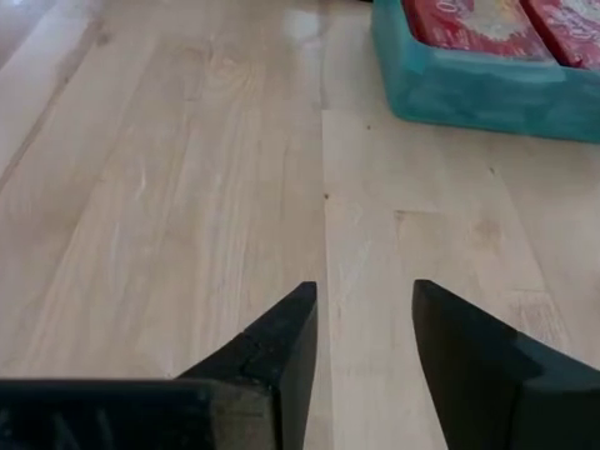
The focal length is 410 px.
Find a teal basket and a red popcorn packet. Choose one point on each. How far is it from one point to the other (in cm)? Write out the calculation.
Teal basket: at (456, 88), depth ~ 30.2 cm
Red popcorn packet: at (474, 25), depth ~ 30.9 cm
Difference in the image plane ~ 5.4 cm
Depth difference = 30.9 - 30.2 = 0.7 cm
Straight-line distance = sqrt(difference in the image plane**2 + depth difference**2) = sqrt(5.4**2 + 0.7**2) = 5.4 cm
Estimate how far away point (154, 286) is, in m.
0.21
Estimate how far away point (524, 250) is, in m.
0.27
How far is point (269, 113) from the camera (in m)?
0.31
